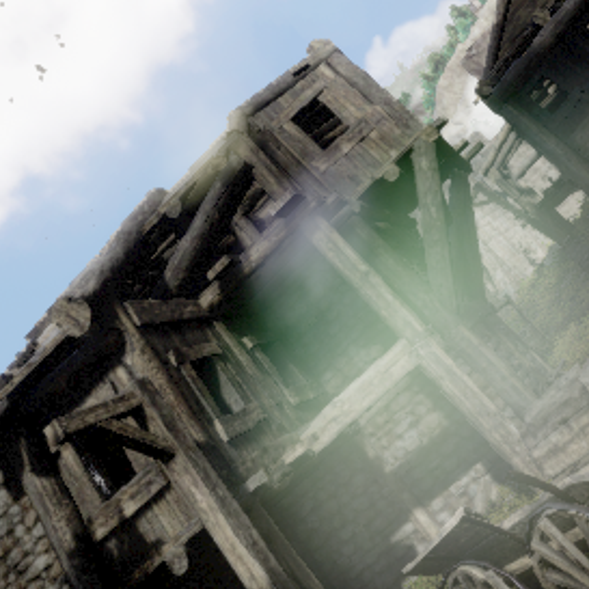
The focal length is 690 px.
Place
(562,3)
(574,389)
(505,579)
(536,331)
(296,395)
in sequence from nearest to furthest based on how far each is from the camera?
(505,579) < (574,389) < (296,395) < (562,3) < (536,331)

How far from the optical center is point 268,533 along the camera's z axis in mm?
8653

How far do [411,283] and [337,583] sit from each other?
5.48 metres

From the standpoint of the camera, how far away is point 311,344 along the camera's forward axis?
13416 mm

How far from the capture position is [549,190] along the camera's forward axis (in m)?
29.5

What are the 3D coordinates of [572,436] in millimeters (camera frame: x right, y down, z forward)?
(2546, 1254, 6866)

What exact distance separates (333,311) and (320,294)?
0.41 meters

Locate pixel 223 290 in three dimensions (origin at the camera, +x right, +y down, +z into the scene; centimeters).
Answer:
(-120, -12, 1150)

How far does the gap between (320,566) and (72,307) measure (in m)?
7.29

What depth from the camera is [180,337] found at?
1051 centimetres

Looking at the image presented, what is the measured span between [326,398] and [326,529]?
234cm

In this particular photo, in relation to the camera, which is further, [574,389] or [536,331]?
[536,331]

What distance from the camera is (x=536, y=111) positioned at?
63.5 ft

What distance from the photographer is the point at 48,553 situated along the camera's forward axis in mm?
9713

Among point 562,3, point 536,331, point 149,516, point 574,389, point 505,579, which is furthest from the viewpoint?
point 536,331

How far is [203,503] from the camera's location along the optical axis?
297 inches

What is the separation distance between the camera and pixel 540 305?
93.2 feet

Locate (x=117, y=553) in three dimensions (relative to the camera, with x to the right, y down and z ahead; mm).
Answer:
(-2322, 3269, 9451)

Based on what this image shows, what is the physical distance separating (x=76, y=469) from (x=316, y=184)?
262 inches

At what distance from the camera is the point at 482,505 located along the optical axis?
1210 cm

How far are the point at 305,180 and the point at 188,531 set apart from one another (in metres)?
6.86

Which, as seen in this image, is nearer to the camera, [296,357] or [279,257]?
[279,257]

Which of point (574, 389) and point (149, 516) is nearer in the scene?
point (574, 389)
